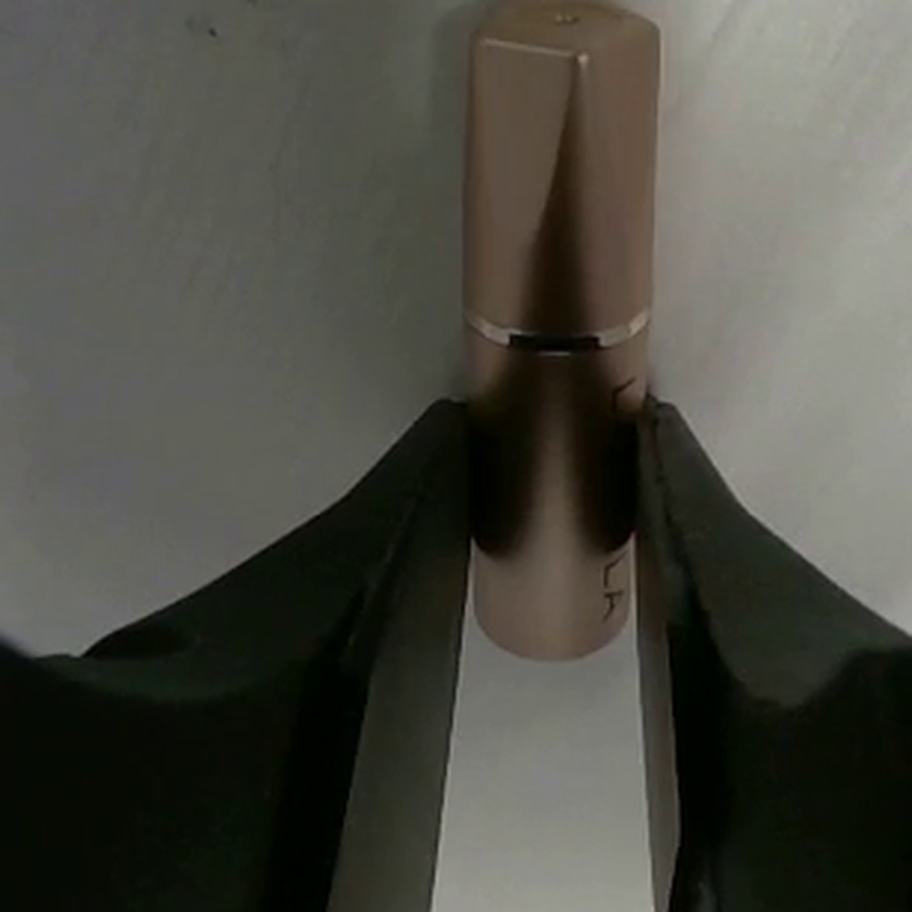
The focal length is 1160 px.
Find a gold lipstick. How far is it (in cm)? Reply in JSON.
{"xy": [561, 78], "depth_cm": 11.2}
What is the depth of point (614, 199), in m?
0.121
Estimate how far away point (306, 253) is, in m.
0.136
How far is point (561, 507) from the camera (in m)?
0.138
